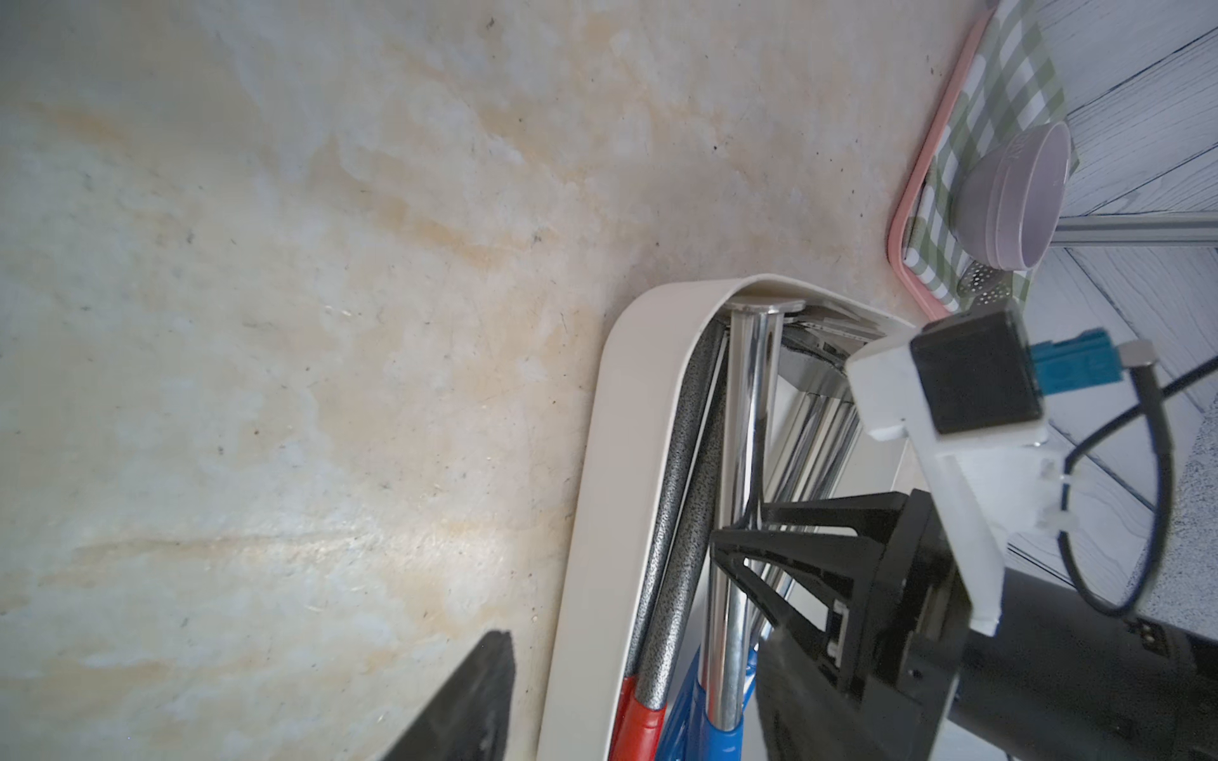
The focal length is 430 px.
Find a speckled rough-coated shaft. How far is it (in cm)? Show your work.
Position in the image: (691, 540)
Edge pixels: (645, 706), (725, 412)
Span in pixels = sqrt((725 - 645)**2 + (706 - 412)**2) = 305 px
Actual span ~ 14.9 cm
Depth = focal length * actual span / span in pixels = 430 * 14.9 / 305 = 21.0 cm
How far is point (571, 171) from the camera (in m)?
0.209
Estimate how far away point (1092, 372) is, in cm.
11.0
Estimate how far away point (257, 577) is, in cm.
17.9
